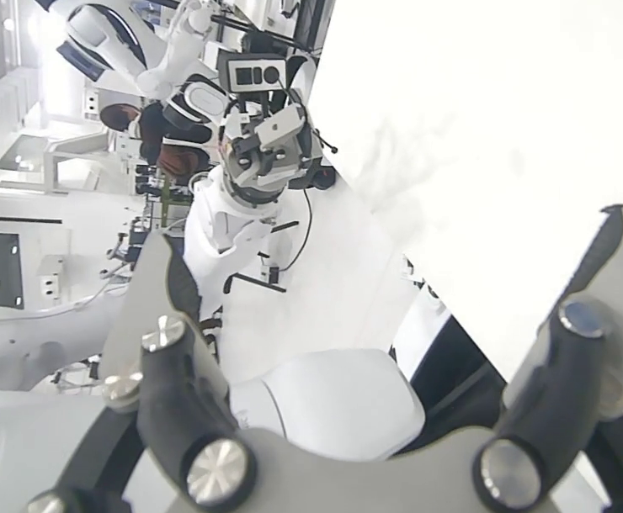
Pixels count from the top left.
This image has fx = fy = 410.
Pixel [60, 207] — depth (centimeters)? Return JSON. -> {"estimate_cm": 521.8}
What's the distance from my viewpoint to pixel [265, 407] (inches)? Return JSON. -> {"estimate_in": 19.7}
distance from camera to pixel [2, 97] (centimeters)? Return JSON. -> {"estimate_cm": 517.5}
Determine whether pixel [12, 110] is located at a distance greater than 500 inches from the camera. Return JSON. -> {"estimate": false}
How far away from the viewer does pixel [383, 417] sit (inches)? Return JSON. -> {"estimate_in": 20.1}
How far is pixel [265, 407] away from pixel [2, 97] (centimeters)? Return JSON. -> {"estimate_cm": 633.7}
